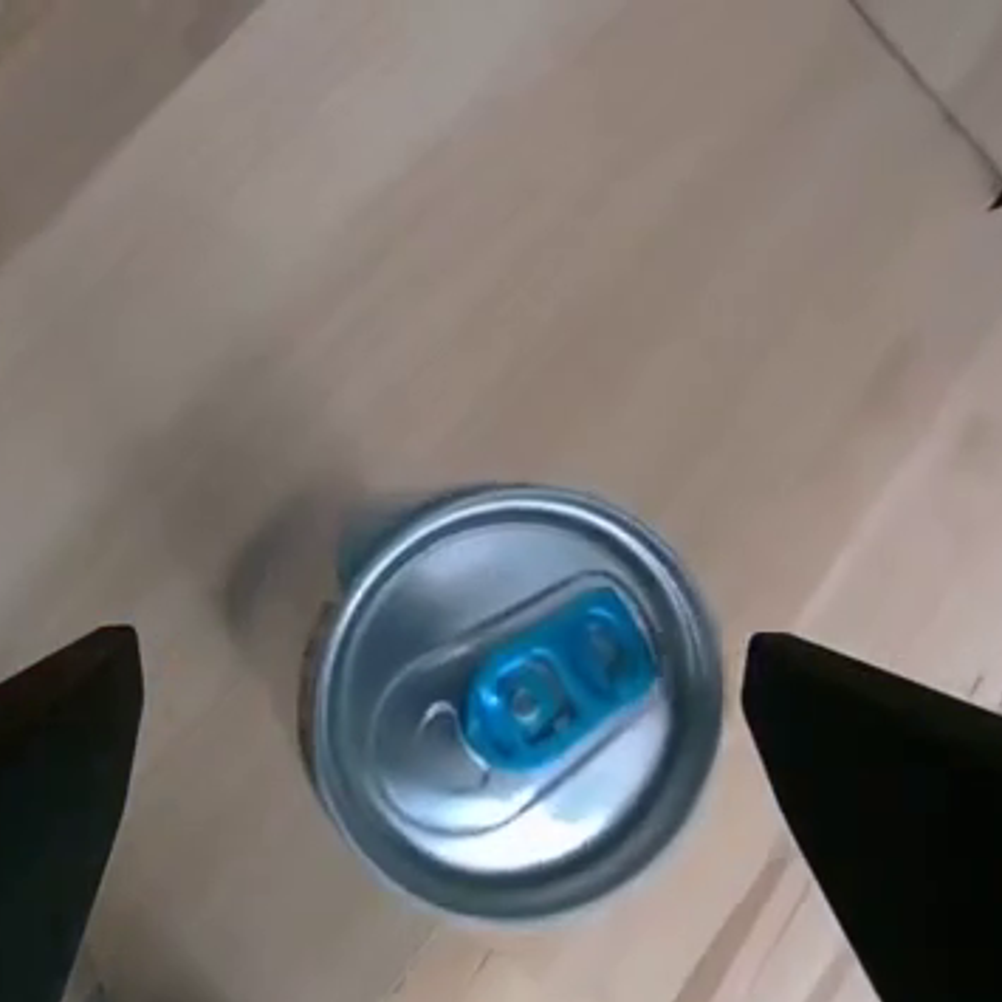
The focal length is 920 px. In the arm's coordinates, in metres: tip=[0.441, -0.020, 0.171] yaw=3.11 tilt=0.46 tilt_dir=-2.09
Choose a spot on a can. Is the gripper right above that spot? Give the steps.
Can: at (515, 687)
Going straight down, the gripper lands at: (462, 662)
Gap right in the picture ≈ 0.006 m
Gap up in the picture ≈ -0.003 m
Picture right, in the arm's axes = (cos(yaw), sin(yaw)) = (cos(3.11), sin(3.11)) = (-1.000, 0.032)
Picture up, in the arm's axes = (-sin(yaw), cos(yaw)) = (-0.032, -1.000)
Move = gap right * picture right + gap up * picture up = 0.006 * (-1.000, 0.032) + (-0.003) * (-0.032, -1.000) = (-0.006, 0.003) m
New position = tip + move = (0.441, -0.020) + (-0.006, 0.003) = (0.435, -0.017) m
Length of the move = sqrt((-0.006)^2 + 0.003^2) = 0.007 m
Lined up (within 0.02 m)? 0.007 < 0.02, so yes
